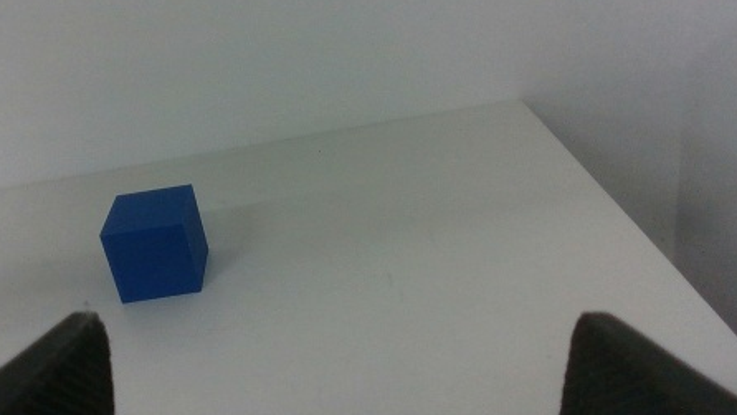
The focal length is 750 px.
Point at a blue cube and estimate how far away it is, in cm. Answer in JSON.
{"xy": [154, 243], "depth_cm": 44.6}
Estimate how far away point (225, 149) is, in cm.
67.2
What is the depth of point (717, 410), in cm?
8.5
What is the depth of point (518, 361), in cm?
38.0
